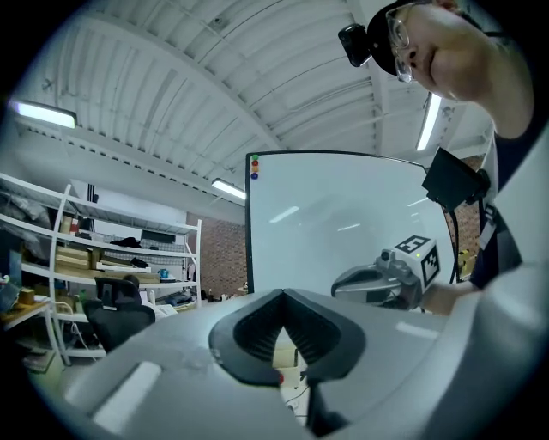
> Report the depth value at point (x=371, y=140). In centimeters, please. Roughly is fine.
around 166 centimeters
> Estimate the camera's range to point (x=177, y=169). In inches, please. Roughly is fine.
around 71 inches
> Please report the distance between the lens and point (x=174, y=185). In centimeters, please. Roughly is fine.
around 213 centimeters
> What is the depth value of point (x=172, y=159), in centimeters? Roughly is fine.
around 164 centimeters
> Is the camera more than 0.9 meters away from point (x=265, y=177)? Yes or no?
no
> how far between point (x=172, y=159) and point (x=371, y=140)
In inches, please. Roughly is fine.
around 129 inches
